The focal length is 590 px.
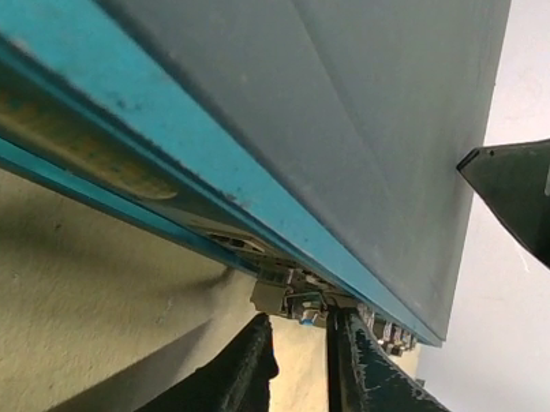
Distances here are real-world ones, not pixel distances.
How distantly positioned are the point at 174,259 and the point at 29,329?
4.1 centimetres

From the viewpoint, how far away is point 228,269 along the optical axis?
0.160 meters

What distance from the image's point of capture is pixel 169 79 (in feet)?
0.142

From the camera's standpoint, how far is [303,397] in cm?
24.7

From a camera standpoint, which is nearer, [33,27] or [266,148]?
[33,27]

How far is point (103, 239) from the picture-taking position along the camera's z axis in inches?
4.28

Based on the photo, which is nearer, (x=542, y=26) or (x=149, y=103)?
(x=149, y=103)

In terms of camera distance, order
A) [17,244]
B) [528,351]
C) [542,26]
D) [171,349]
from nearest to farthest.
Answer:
[17,244] → [171,349] → [542,26] → [528,351]

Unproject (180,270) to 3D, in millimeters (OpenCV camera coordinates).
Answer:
(-21, 15, 136)

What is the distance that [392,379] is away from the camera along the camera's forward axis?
3.85 inches

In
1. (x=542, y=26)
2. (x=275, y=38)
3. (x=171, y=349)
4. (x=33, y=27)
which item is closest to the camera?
(x=33, y=27)

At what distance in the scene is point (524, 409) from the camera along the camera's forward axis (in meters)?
0.721

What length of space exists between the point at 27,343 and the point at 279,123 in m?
0.059

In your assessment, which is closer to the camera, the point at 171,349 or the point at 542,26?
the point at 171,349

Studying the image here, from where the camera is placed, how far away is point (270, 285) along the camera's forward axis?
147mm

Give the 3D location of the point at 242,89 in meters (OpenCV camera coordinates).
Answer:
(-0.003, -0.010, 0.053)

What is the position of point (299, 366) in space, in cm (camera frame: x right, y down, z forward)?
(1.0, 6.4, 23.5)

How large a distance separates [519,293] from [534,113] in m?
0.237

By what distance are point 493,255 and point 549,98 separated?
0.714 ft

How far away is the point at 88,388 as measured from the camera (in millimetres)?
111

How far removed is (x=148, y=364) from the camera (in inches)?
5.10
